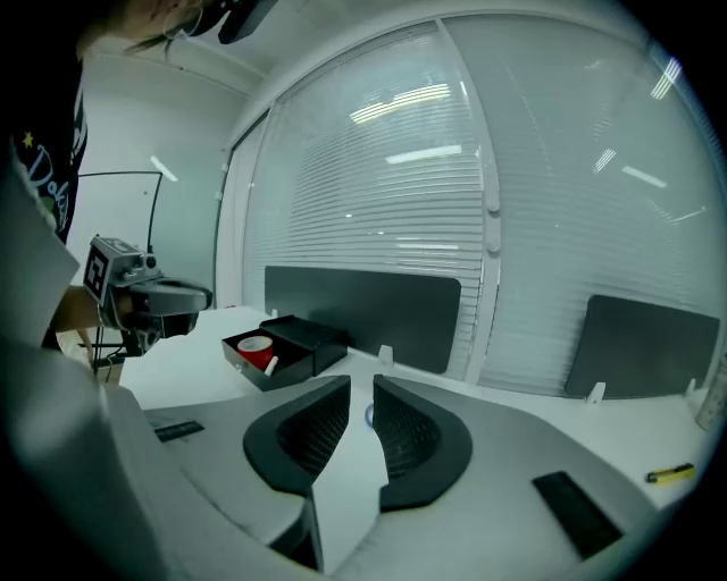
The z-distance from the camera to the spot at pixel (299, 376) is 33.3cm.
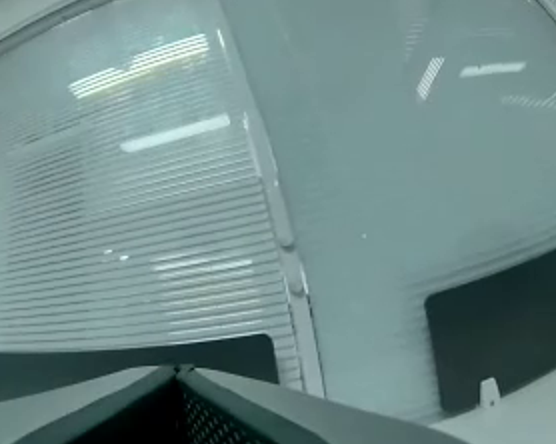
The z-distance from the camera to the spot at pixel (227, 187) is 68.8cm.
